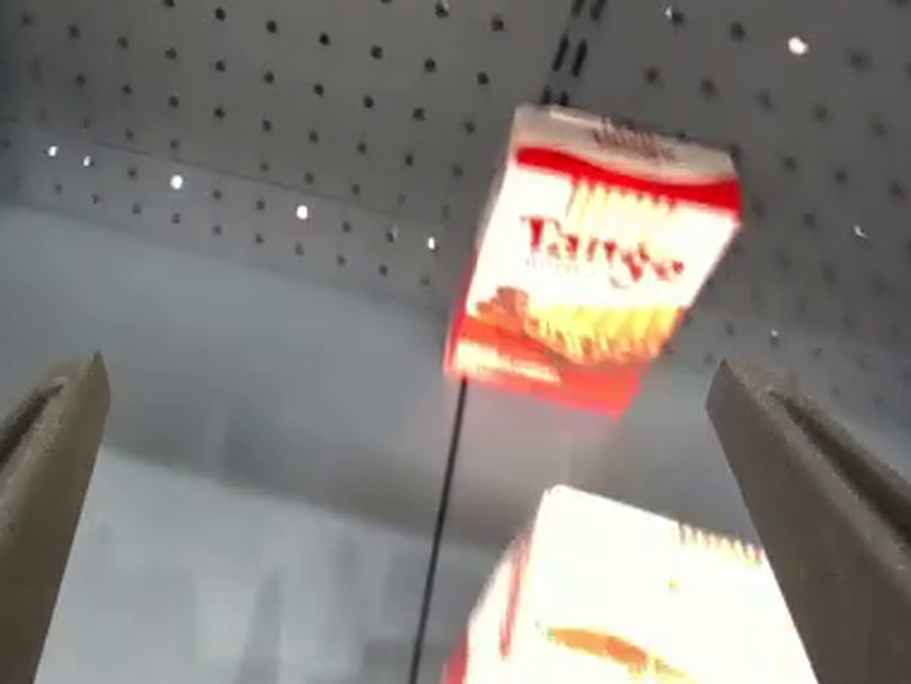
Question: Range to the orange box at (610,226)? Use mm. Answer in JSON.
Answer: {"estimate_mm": 363}

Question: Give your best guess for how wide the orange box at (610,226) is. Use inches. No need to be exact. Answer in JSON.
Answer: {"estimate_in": 4}

